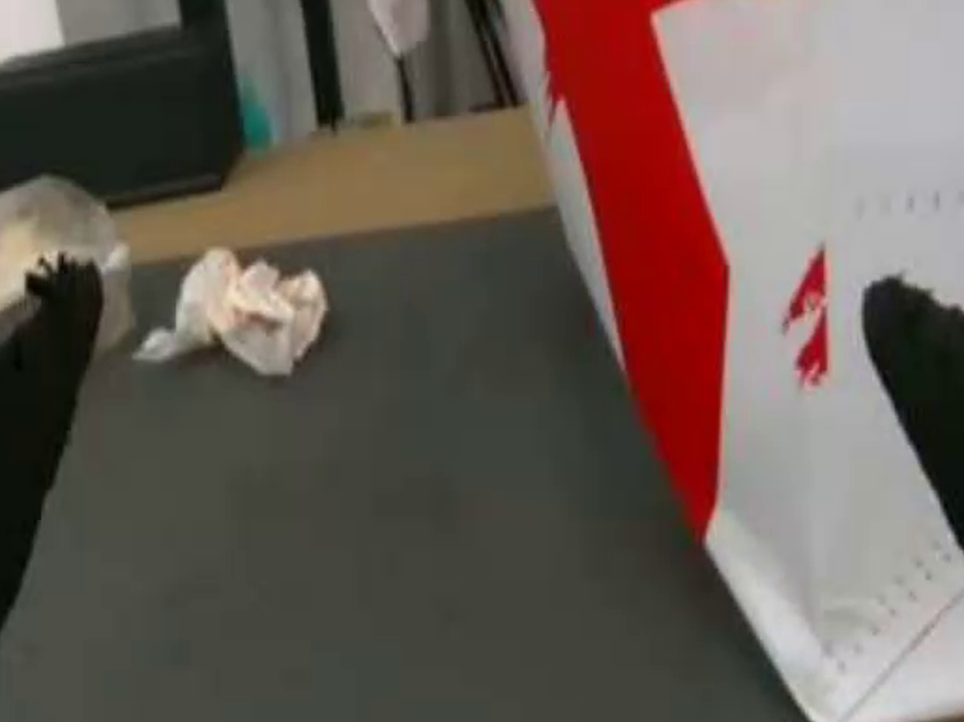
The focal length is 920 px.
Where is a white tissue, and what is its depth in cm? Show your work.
Pixel: (261, 311)
Opposite edges: (177, 304), (322, 322)
Span in pixels = sqrt((322 - 177)^2 + (322 - 304)^2) = 146 px
Actual span: about 7.3 cm
Distance from the camera = focal length * actual span / span in pixels = 920 * 7.3 / 146 = 46.0 cm
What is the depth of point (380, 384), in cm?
41.0
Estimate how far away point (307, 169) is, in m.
0.733
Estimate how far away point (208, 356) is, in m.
0.452
